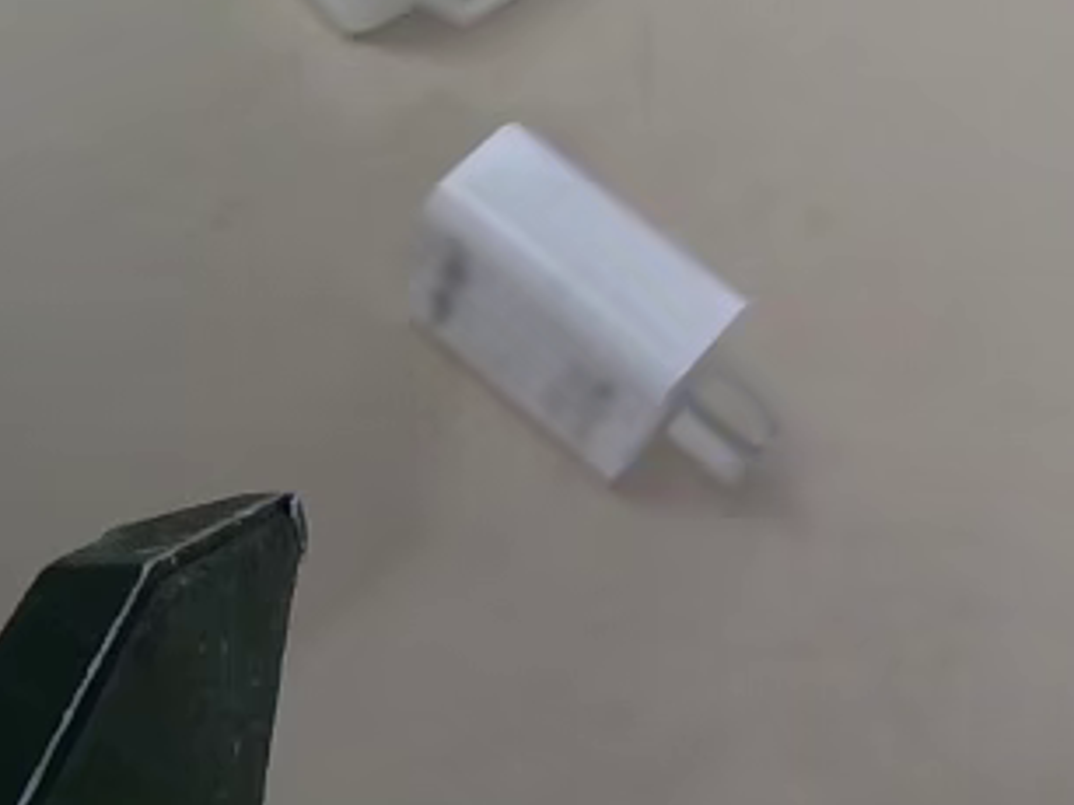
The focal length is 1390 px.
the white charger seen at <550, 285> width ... 3.6 cm.
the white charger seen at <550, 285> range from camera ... 20.4 cm.
